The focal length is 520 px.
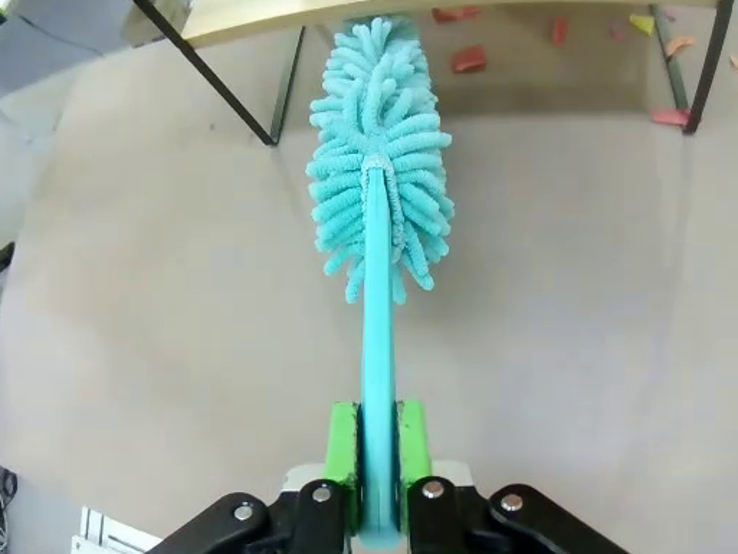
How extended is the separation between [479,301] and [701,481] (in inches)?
8.76

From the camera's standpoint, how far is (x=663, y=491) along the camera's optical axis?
0.310 m

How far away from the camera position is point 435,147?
8.49 inches

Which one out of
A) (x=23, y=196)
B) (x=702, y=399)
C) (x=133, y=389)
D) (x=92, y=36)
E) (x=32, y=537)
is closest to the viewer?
(x=702, y=399)

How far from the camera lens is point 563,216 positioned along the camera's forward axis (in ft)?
1.302

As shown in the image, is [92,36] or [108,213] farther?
[92,36]

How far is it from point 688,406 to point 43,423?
631 mm

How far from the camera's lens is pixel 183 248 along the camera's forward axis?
1.649ft

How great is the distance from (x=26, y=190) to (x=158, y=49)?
197.5 cm

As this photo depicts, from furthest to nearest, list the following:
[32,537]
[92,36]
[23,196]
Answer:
1. [92,36]
2. [23,196]
3. [32,537]

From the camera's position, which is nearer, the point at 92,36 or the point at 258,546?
the point at 258,546

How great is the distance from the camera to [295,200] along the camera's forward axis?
1.569ft

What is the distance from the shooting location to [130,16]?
1.867 meters

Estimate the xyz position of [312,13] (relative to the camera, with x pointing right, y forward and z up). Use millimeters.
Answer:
(-38, 329, 183)

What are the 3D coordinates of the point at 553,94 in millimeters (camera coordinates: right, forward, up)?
(168, 433, 165)

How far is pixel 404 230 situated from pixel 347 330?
0.221 metres

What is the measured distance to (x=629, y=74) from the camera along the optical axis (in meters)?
0.415

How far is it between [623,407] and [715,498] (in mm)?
104

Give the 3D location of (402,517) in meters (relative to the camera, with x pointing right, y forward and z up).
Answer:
(0.008, 0.115, -0.057)

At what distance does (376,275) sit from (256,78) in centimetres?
45.6

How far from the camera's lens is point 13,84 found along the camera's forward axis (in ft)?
8.314

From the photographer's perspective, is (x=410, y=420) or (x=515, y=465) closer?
(x=410, y=420)

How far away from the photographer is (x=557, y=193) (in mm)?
404
